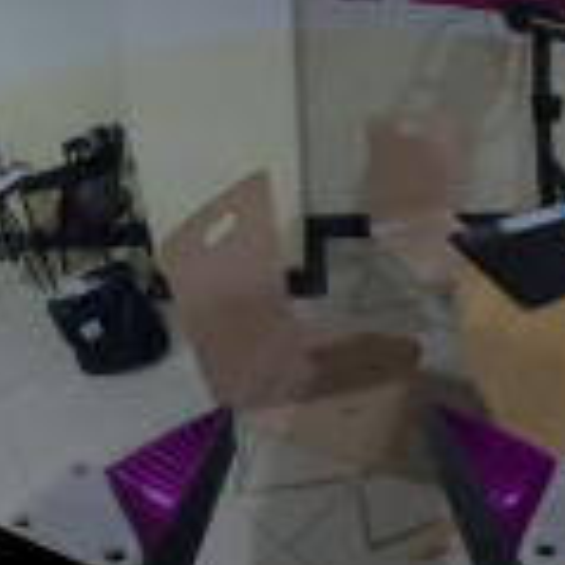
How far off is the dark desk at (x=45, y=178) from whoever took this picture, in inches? 54.7 in
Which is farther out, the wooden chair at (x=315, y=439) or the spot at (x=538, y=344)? The wooden chair at (x=315, y=439)
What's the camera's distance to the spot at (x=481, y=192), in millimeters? 2172 mm
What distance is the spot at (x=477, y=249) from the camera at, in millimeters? 734 mm
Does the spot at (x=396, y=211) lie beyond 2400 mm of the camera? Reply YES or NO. NO
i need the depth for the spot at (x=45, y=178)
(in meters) 1.388 m
